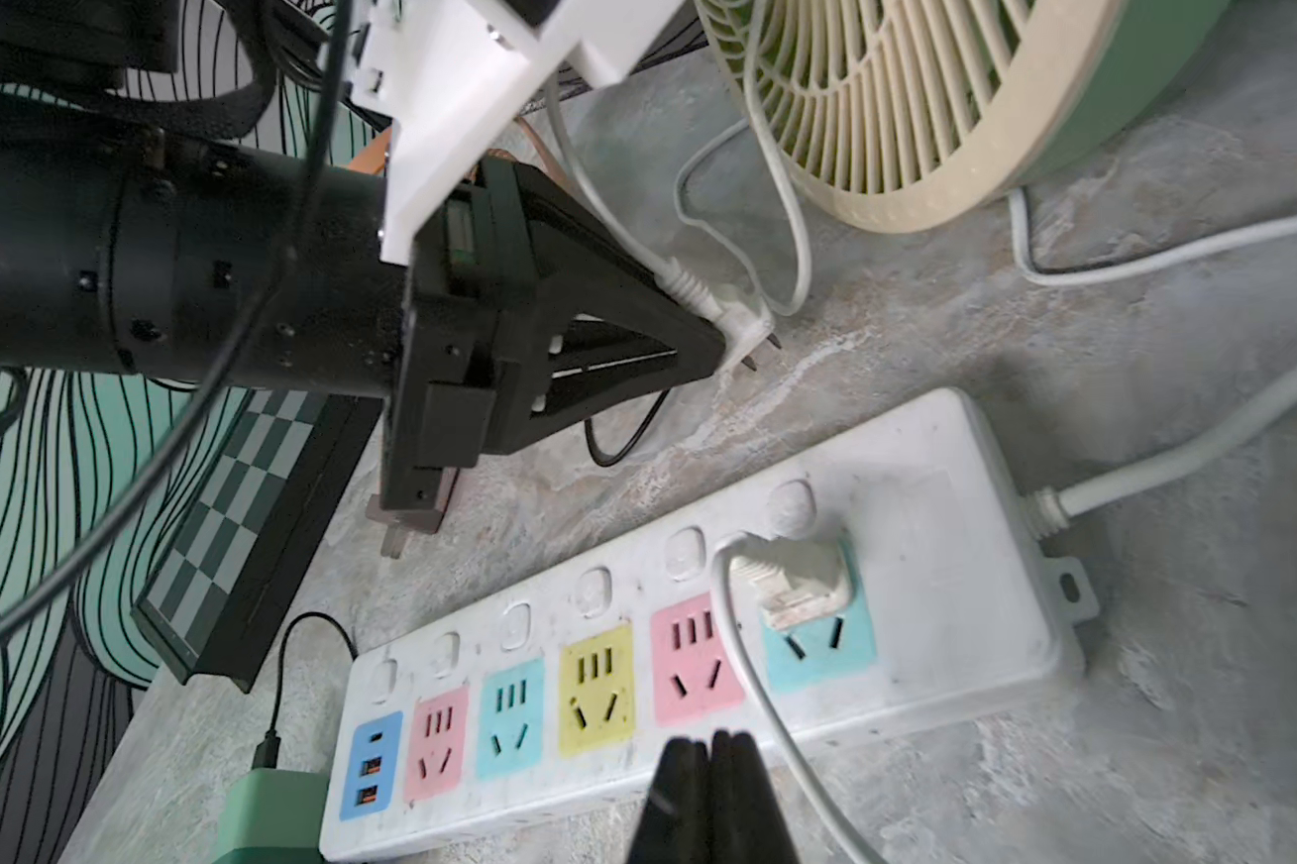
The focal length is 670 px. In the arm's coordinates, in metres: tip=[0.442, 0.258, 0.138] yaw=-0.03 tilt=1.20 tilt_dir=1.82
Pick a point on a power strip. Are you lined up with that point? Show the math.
Power strip: pixel (942, 499)
Going straight down, the gripper lands at: (969, 845)
Gap right in the picture ≈ 0.021 m (as if seen from straight overhead; perspective puts the point's pixel left of the landing spot)
Gap up in the picture ≈ 0.072 m
Picture right, in the arm's axes = (cos(yaw), sin(yaw)) = (cos(-0.03), sin(-0.03)) = (1.000, -0.030)
Picture up, in the arm's axes = (-sin(yaw), cos(yaw)) = (0.030, 1.000)
Move = gap right × picture right + gap up × picture up = 0.021 × (1.000, -0.030) + 0.072 × (0.030, 1.000) = (0.023, 0.071) m
New position = tip + move = (0.442, 0.258) + (0.023, 0.071) = (0.465, 0.329) m
Length of the move = √(0.023² + 0.071²) = 0.075 m
Lined up (within 0.02 m)? 0.075 ≥ 0.02, so no
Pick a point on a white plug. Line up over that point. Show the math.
White plug: pixel (745, 326)
Going straight down, the gripper lands at: (969, 845)
Gap right in the picture ≈ -0.030 m
Gap up in the picture ≈ 0.147 m
Picture right, in the arm's axes = (cos(yaw), sin(yaw)) = (cos(-0.03), sin(-0.03)) = (1.000, -0.030)
Picture up, in the arm's axes = (-sin(yaw), cos(yaw)) = (0.030, 1.000)
Move = gap right × picture right + gap up × picture up = -0.030 × (1.000, -0.030) + 0.147 × (0.030, 1.000) = (-0.026, 0.148) m
New position = tip + move = (0.442, 0.258) + (-0.026, 0.148) = (0.416, 0.406) m
Length of the move = √((-0.026)² + 0.148²) = 0.150 m
Lined up before the move (within 0.02 m)? 0.150 ≥ 0.02, so no
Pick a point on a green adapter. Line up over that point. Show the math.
Green adapter: pixel (268, 841)
Going straight down, the gripper lands at: (969, 845)
Gap right in the picture ≈ -0.310 m
Gap up in the picture ≈ 0.011 m
Picture right, in the arm's axes = (cos(yaw), sin(yaw)) = (cos(-0.03), sin(-0.03)) = (1.000, -0.030)
Picture up, in the arm's axes = (-sin(yaw), cos(yaw)) = (0.030, 1.000)
Move = gap right × picture right + gap up × picture up = -0.310 × (1.000, -0.030) + 0.011 × (0.030, 1.000) = (-0.310, 0.020) m
New position = tip + move = (0.442, 0.258) + (-0.310, 0.020) = (0.132, 0.278) m
Length of the move = √((-0.310)² + 0.020²) = 0.311 m
Lined up before the move (within 0.02 m)? 0.311 ≥ 0.02, so no
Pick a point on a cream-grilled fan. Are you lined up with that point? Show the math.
Cream-grilled fan: pixel (909, 4)
Going straight down, the gripper lands at: (969, 845)
Gap right in the picture ≈ 0.058 m (as if seen from straight overhead; perspective puts the point's pixel left of the landing spot)
Gap up in the picture ≈ 0.158 m
Picture right, in the arm's axes = (cos(yaw), sin(yaw)) = (cos(-0.03), sin(-0.03)) = (1.000, -0.030)
Picture up, in the arm's axes = (-sin(yaw), cos(yaw)) = (0.030, 1.000)
Move = gap right × picture right + gap up × picture up = 0.058 × (1.000, -0.030) + 0.158 × (0.030, 1.000) = (0.063, 0.156) m
New position = tip + move = (0.442, 0.258) + (0.063, 0.156) = (0.505, 0.414) m
Length of the move = √(0.063² + 0.156²) = 0.168 m
Lined up (within 0.02 m)? 0.168 ≥ 0.02, so no
